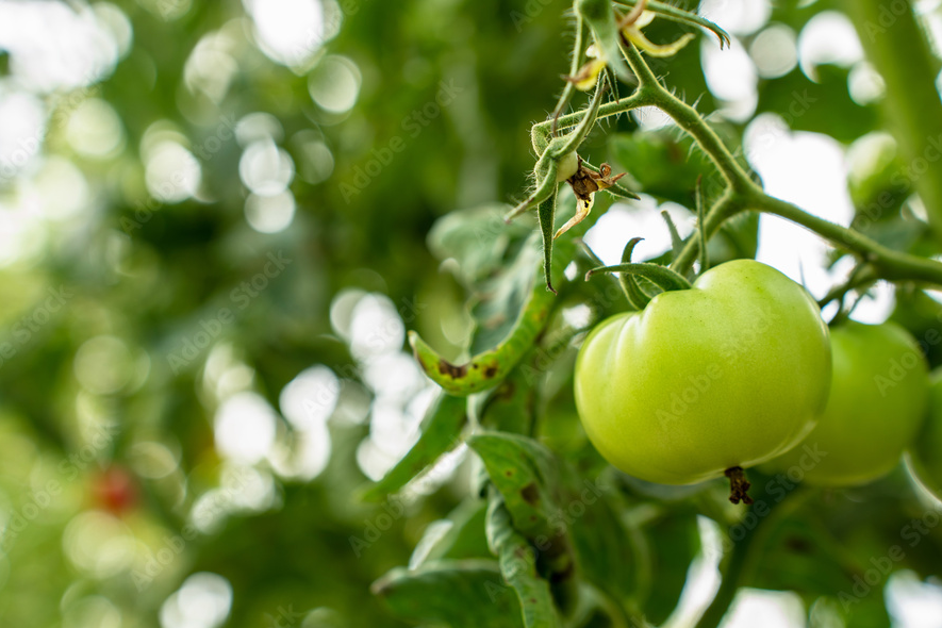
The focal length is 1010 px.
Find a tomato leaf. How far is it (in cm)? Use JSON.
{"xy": [499, 323], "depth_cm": 31.9}
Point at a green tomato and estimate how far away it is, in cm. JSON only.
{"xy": [705, 376], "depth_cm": 25.5}
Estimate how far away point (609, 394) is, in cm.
26.5
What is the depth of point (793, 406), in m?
0.261
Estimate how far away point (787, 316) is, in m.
0.259
